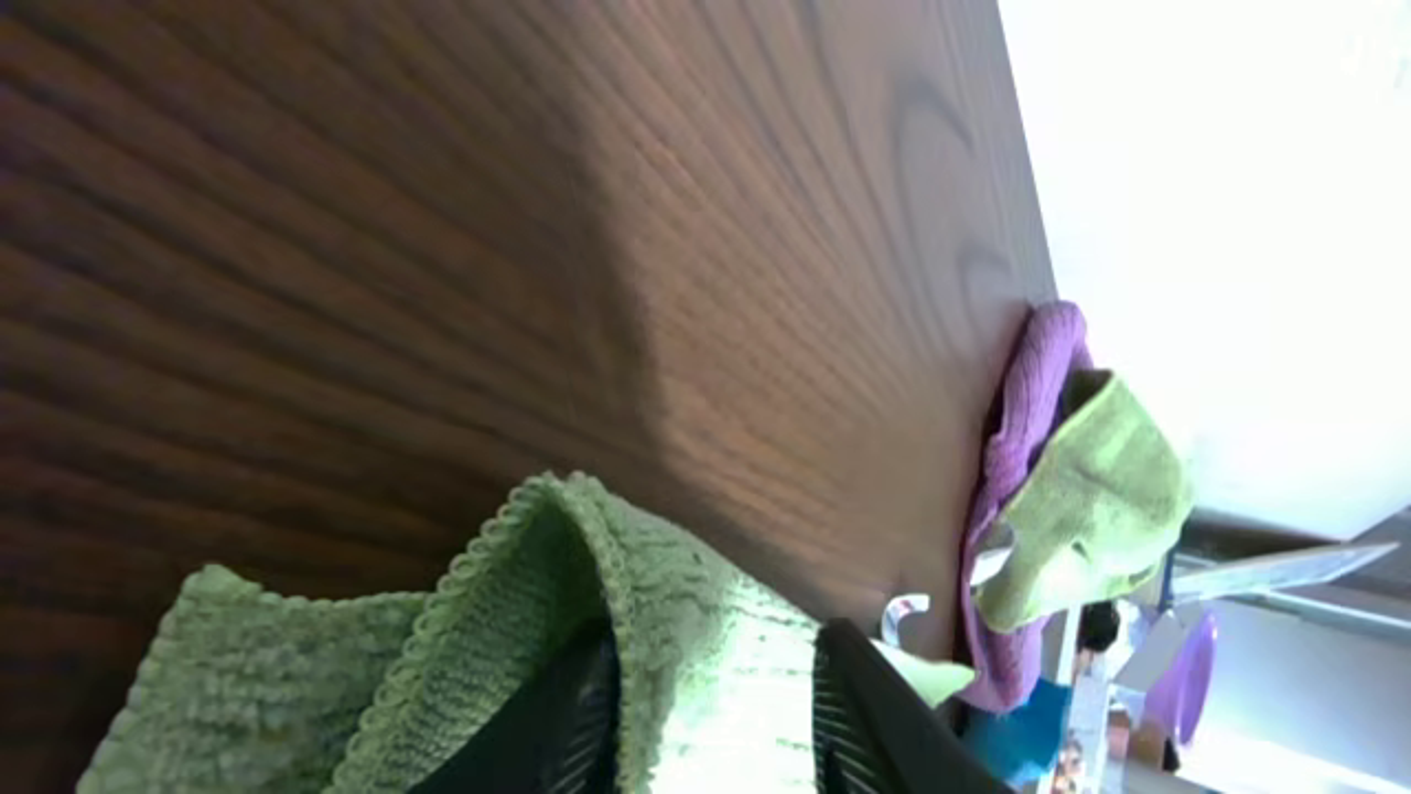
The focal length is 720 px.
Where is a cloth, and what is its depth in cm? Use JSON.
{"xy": [1094, 514], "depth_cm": 38.3}
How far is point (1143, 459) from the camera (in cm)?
43.2
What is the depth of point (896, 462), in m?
0.267
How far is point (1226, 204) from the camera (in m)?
0.422
